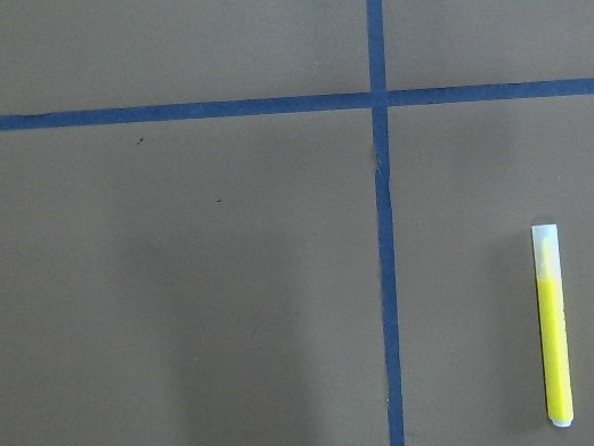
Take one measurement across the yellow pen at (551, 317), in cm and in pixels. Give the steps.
True span ~ 13.4 cm
Edge pixels: (544, 224), (561, 427)
Span in the image = sqrt((561 - 544)**2 + (427 - 224)**2) = 204 px
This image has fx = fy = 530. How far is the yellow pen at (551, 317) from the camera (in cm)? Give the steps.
Depth = focal length * true span / span in the image = 530 * 13.4 / 204 = 34.8 cm
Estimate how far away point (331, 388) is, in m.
0.355
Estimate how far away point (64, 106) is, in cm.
34.9
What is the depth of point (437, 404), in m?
0.355
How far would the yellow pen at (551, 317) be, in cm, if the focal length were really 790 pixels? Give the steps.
Depth = focal length * true span / span in the image = 790 * 13.4 / 204 = 51.9 cm
